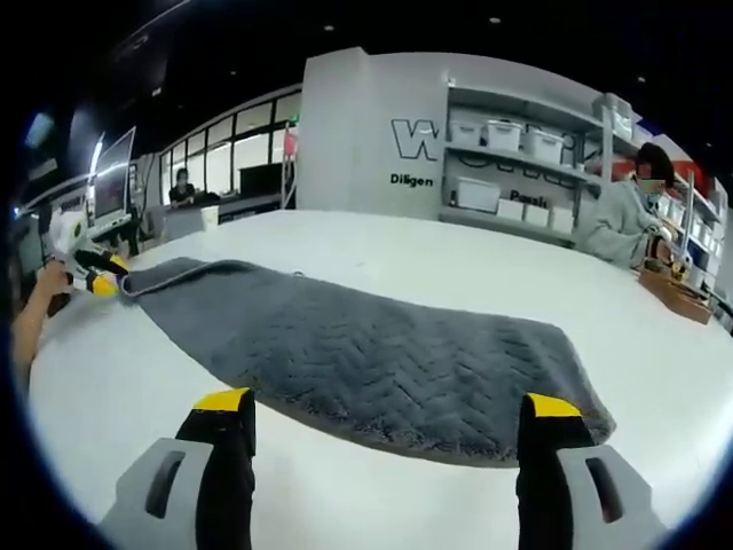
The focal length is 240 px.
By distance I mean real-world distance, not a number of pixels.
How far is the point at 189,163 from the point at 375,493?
642.9 centimetres

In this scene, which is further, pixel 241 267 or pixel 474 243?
pixel 474 243

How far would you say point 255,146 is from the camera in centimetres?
325.7

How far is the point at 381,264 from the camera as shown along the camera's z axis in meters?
0.424

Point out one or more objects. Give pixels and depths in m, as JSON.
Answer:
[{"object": "grey towel", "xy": [367, 355], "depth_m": 0.197}, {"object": "desk", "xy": [378, 269], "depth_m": 0.395}]

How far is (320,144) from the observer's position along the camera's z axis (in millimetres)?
2421

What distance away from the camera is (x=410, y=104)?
2069 millimetres

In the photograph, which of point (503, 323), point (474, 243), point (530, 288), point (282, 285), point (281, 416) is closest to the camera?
point (281, 416)

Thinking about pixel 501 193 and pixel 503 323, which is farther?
pixel 501 193

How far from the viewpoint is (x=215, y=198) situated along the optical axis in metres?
2.158

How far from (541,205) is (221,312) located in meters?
2.763

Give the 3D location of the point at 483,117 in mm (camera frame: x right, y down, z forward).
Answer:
(1059, -1715, 1863)

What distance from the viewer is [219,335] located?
0.199 meters

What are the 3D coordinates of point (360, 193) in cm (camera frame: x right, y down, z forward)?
(-22.0, -105.6, 261.4)

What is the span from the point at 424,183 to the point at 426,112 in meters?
0.820

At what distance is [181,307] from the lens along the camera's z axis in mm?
234

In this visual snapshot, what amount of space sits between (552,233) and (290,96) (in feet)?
13.085

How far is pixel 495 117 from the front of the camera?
1822mm
